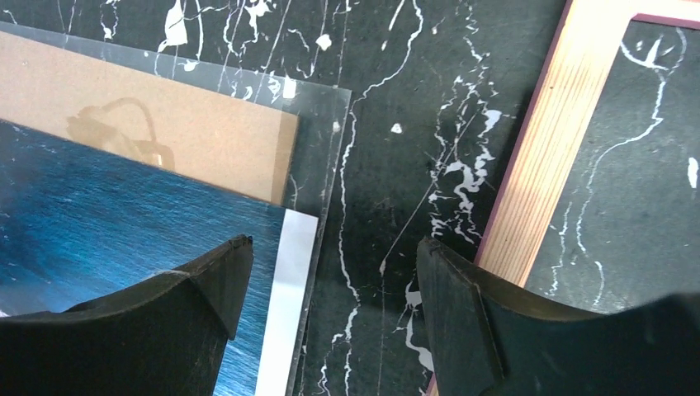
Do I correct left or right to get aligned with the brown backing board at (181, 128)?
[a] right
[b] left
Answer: [b]
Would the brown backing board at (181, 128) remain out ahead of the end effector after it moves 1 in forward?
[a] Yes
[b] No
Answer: [a]
